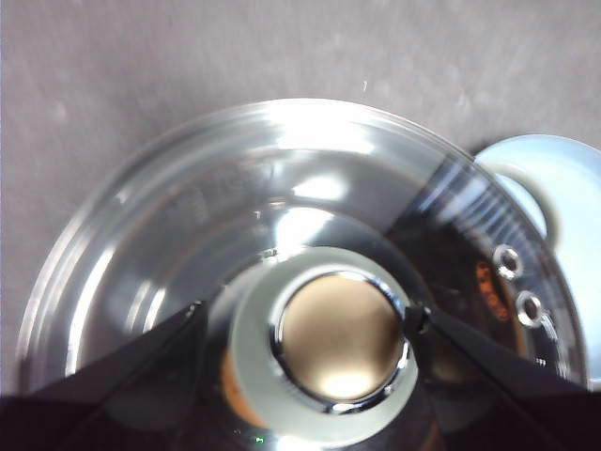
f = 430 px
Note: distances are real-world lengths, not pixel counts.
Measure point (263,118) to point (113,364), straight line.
~0.161m
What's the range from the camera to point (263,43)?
~0.402m
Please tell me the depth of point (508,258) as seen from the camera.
~0.215m
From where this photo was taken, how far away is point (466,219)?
~0.225m
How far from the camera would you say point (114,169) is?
~0.348m
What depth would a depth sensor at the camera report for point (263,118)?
~0.226m
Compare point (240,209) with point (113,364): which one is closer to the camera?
point (113,364)
